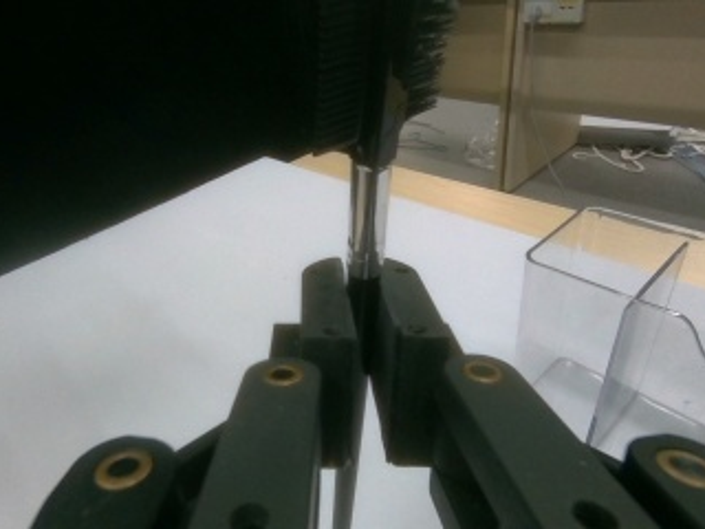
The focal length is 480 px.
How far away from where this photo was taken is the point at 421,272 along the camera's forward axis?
38.9cm

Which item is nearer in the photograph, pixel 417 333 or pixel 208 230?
pixel 417 333

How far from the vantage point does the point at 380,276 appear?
9.6cm

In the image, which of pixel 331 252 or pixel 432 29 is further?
pixel 331 252

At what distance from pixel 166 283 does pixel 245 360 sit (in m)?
0.13

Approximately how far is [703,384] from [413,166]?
2.02m

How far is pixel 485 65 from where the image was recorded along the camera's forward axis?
168.1 centimetres

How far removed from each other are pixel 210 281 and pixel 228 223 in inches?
3.95

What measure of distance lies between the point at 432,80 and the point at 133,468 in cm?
7.0

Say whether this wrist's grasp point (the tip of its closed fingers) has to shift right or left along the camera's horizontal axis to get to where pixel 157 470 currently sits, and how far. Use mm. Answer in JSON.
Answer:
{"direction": "left", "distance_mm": 22}

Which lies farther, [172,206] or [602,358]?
[172,206]

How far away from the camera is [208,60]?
94.8 centimetres

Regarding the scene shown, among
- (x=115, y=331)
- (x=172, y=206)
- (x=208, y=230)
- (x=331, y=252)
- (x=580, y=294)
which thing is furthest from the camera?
(x=172, y=206)

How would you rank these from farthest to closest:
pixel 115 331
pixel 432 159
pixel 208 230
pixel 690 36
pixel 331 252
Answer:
pixel 432 159 > pixel 690 36 > pixel 208 230 > pixel 331 252 > pixel 115 331

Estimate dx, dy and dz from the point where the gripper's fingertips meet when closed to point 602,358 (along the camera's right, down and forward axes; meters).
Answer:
(0.105, 0.033, 0.097)

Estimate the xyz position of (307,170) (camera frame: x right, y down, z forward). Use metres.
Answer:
(-0.055, -0.113, 0.578)

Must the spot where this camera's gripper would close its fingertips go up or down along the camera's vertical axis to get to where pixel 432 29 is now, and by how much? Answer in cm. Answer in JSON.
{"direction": "up", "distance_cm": 4.2}

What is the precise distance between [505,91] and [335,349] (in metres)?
1.77

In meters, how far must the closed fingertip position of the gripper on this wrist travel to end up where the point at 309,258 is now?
0.31

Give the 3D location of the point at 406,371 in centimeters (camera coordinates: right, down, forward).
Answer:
(0.9, 1.7, 7.8)

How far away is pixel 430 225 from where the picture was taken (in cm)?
44.7

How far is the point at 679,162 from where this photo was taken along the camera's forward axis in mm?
1939

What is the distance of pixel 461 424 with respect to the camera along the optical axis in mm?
64

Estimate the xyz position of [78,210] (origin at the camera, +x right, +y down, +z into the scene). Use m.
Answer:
(-0.448, -0.088, 0.746)

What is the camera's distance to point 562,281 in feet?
0.67

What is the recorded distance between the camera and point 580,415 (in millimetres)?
237

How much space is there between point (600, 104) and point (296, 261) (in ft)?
4.79
